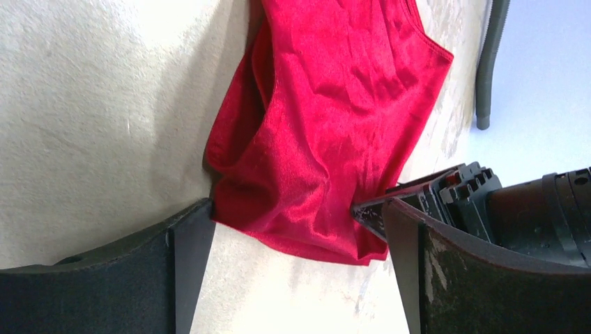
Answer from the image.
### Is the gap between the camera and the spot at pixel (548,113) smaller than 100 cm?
yes

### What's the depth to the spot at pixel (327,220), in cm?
23.2 cm

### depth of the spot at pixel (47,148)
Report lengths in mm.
100 mm

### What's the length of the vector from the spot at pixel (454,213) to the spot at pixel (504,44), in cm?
56.1 cm

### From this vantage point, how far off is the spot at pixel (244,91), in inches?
6.1 in

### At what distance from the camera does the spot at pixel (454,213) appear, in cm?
19.5 cm

